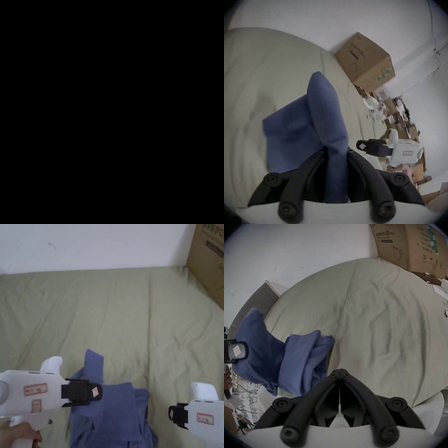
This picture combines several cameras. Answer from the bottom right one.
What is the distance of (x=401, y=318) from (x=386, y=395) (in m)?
0.194

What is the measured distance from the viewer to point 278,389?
8.28 inches

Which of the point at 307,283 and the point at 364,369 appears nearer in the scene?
the point at 364,369

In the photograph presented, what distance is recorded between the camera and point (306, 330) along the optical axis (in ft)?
0.949

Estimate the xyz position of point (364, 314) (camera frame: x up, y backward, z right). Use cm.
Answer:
(6.4, -22.9, 8.4)

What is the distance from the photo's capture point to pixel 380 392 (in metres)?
0.124

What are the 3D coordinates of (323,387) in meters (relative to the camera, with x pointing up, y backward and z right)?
(-0.047, -0.067, -0.012)

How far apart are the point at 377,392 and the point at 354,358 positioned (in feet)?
0.295

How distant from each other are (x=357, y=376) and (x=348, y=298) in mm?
263

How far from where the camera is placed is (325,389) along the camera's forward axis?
0.064 meters

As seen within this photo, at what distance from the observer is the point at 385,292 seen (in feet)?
0.799

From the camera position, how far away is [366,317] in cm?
22.1

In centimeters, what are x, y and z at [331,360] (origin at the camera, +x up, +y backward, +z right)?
(-6.0, -19.7, -1.0)

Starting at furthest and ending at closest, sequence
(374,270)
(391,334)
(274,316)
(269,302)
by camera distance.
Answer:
(269,302) → (274,316) → (374,270) → (391,334)

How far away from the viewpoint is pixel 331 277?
1.606 feet

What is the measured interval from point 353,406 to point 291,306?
1.921ft

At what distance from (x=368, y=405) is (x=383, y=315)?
0.731 feet

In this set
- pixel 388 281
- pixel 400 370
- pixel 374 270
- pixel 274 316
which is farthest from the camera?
pixel 274 316

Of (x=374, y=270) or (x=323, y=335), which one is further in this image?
(x=374, y=270)

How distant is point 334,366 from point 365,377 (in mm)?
75

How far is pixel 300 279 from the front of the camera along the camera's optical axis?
35.20 inches

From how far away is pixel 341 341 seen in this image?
21.2cm

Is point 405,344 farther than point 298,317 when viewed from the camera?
No
